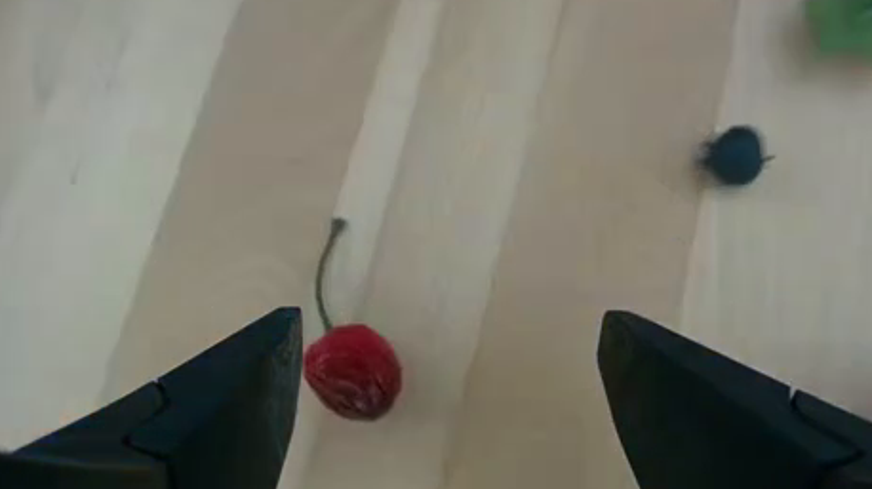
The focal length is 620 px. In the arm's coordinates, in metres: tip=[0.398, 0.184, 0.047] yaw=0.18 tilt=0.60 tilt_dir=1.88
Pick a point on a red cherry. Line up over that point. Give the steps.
Red cherry: pixel (353, 370)
Spot straight below the gripper: (457, 350)
Offset right in the picture ≈ -0.024 m
Offset up in the picture ≈ -0.005 m
Picture right, in the arm's axes = (cos(yaw), sin(yaw)) = (cos(0.18), sin(0.18)) = (0.984, 0.179)
Picture up, in the arm's axes = (-sin(yaw), cos(yaw)) = (-0.179, 0.984)
Move = offset right × picture right + offset up × picture up = -0.024 × (0.984, 0.179) + (-0.005) × (-0.179, 0.984) = (-0.023, -0.009) m
New position = tip + move = (0.398, 0.184) + (-0.023, -0.009) = (0.375, 0.175) m
Distance to move = √((-0.023)² + (-0.009)²) = 0.025 m
Already lined up (within 0.02 m)? 0.025 ≥ 0.02, so no
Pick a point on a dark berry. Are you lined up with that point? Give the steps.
Dark berry: pixel (735, 153)
Spot straight below the gripper: (457, 350)
Offset right in the picture ≈ 0.072 m
Offset up in the picture ≈ 0.049 m
Picture right, in the arm's axes = (cos(yaw), sin(yaw)) = (cos(0.18), sin(0.18)) = (0.984, 0.179)
Picture up, in the arm's axes = (-sin(yaw), cos(yaw)) = (-0.179, 0.984)
Move = offset right × picture right + offset up × picture up = 0.072 × (0.984, 0.179) + 0.049 × (-0.179, 0.984) = (0.062, 0.061) m
New position = tip + move = (0.398, 0.184) + (0.062, 0.061) = (0.460, 0.245) m
Distance to move = √(0.062² + 0.061²) = 0.087 m
Lined up (within 0.02 m)? 0.087 ≥ 0.02, so no
